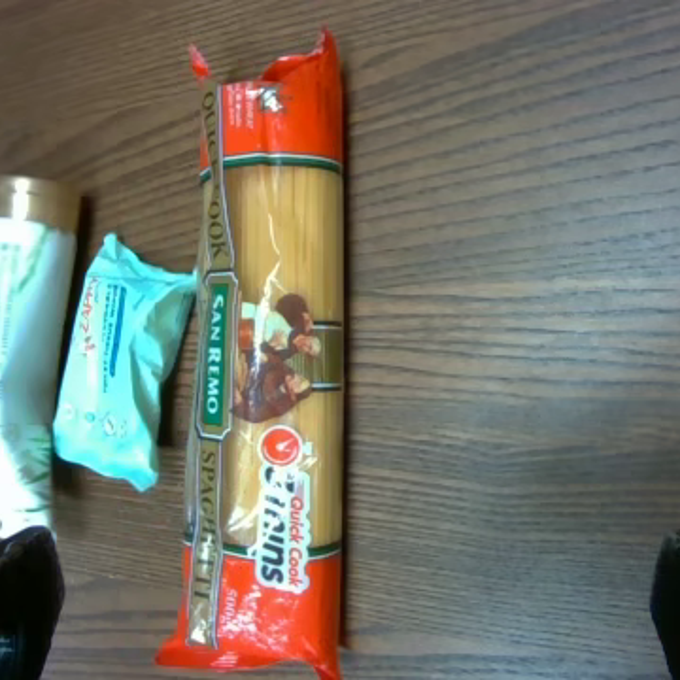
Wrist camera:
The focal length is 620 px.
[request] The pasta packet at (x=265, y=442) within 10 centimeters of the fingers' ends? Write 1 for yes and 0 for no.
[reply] 0
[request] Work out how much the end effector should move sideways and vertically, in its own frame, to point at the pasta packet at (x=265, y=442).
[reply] 4.1 centimeters to the left, then 9.0 centimeters down
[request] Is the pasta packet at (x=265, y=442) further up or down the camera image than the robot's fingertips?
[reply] up
